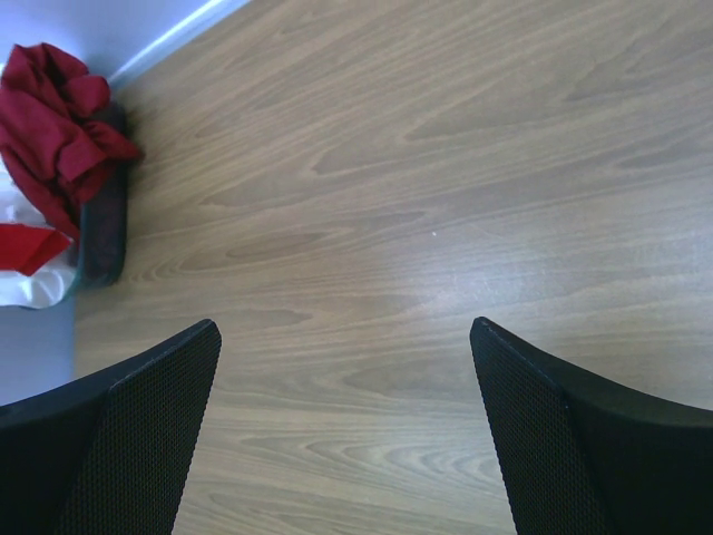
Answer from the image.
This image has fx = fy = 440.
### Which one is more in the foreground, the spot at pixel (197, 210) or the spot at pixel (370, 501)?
the spot at pixel (370, 501)

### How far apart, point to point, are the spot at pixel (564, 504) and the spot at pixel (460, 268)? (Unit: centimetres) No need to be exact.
28 cm

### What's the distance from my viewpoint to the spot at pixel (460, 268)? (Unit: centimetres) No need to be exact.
36 cm

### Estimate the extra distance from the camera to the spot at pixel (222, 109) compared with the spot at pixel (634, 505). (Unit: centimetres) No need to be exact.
48 cm

